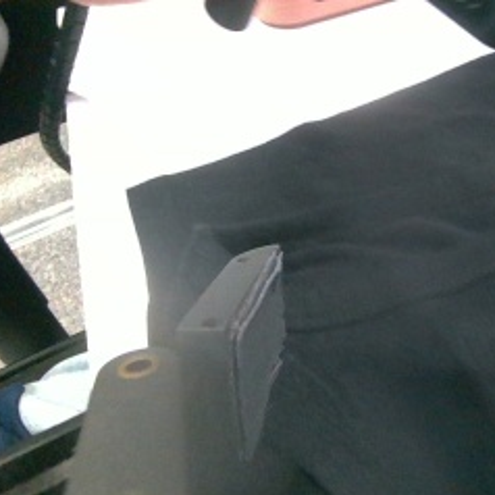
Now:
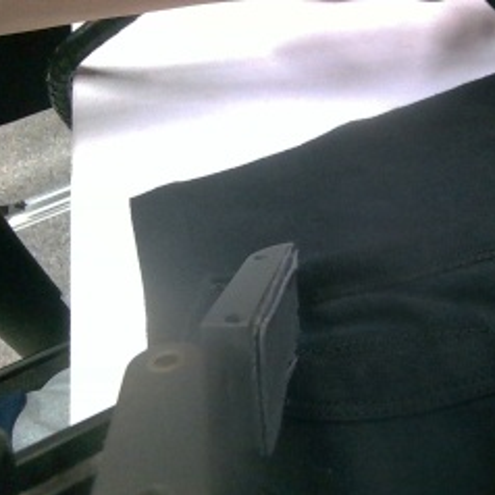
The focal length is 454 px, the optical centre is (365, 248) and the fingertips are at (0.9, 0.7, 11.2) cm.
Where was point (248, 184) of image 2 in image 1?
[230, 176]
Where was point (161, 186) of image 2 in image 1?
[151, 178]
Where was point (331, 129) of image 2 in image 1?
[291, 129]
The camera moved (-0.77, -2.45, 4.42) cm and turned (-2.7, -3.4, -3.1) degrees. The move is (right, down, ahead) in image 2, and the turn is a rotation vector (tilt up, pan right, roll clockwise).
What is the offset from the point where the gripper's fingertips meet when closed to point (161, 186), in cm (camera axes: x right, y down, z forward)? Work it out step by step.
In image 1: (151, 178)
Lens distortion: small
With the camera's turn undone = (151, 178) rotated by (2.7, 3.4, 3.1) degrees = (186, 147)
Parallax in y = 147 - 186 = -39 px
Pixels from centre = 147 - 248 = -101 px
Depth = (focal length · move down - pixels from centre · move ahead) / parallax = (454 · (-2.45) - (-101) · 4.42) / (-39) = (-1112.3 - (-446.42)) / (-39) = -665.88 / (-39) = 17.1 cm
Right of the camera = (x - centre x) · depth / focal length = (161 - 365) · 17.1 / 454 = -7.7 cm
Down from the camera = (y - centre y) · depth / focal length = (186 - 248) · 17.1 / 454 = -2.3 cm
Offset = (right, down, depth) - fingertips = (-7.7, -2.3, 17.1) - (0.9, 0.7, 11.2) = (-8.6, -3.0, 5.9) cm
Is that point where the fingertips would close? no
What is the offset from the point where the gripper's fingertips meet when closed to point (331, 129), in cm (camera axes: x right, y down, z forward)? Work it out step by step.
In image 1: (291, 129)
Lens distortion: small
With the camera's turn undone = (291, 129) rotated by (2.7, 3.4, 3.1) degrees = (325, 104)
Parallax in y = 104 - 129 = -25 px
Pixels from centre = 104 - 248 = -144 px
Depth = (focal length · move down - pixels from centre · move ahead) / parallax = (454 · (-2.45) - (-144) · 4.42) / (-25) = (-1112.3 - (-636.48)) / (-25) = -475.82 / (-25) = 19.0 cm
Right of the camera = (x - centre x) · depth / focal length = (331 - 365) · 19.0 / 454 = -1.4 cm
Down from the camera = (y - centre y) · depth / focal length = (129 - 248) · 19.0 / 454 = -5.0 cm
Offset = (right, down, depth) - fingertips = (-1.4, -5.0, 19.0) - (0.9, 0.7, 11.2) = (-2.3, -5.7, 7.8) cm
Is that point where the fingertips would close? no
